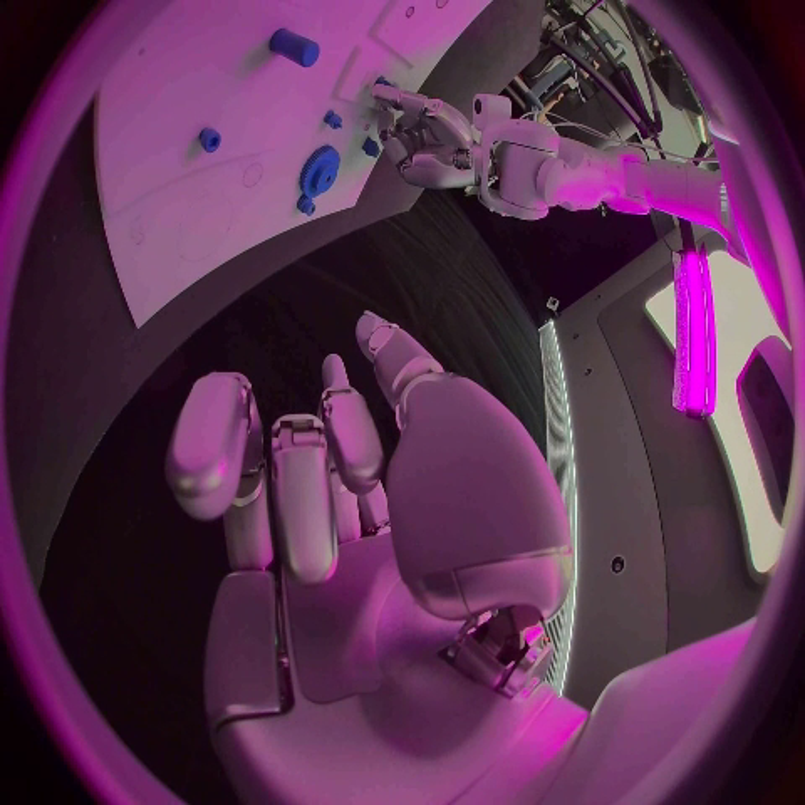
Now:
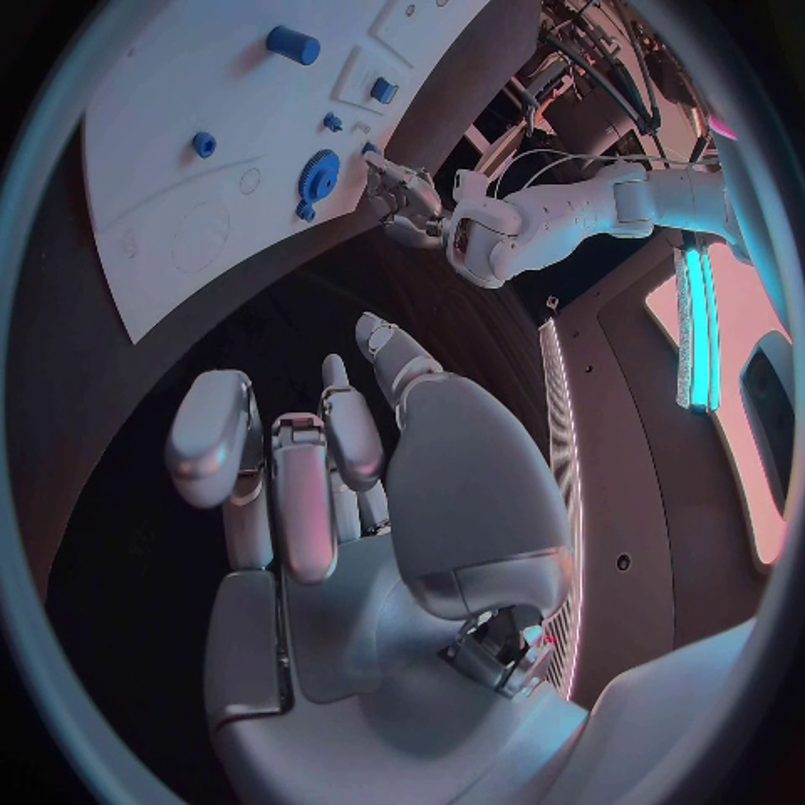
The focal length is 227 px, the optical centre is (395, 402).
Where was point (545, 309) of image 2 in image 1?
[546, 310]
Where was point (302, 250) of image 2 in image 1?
[303, 243]
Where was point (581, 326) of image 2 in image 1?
[581, 328]
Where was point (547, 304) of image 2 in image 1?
[547, 305]
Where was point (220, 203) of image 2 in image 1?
[224, 195]
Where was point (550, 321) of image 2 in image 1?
[550, 322]
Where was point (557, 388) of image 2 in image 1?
[555, 389]
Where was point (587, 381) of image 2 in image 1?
[586, 383]
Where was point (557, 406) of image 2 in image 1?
[555, 408]
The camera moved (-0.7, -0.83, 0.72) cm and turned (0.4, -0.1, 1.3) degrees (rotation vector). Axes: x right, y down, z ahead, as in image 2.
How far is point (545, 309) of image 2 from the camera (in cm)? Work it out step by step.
Same point in image 1: (546, 310)
Lens distortion: too large to triangulate
Depth by eye ≈ 242.2 cm
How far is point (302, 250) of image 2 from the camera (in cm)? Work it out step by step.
Same point in image 1: (303, 243)
Lens distortion: too large to triangulate
Depth by eye ≈ 34.7 cm
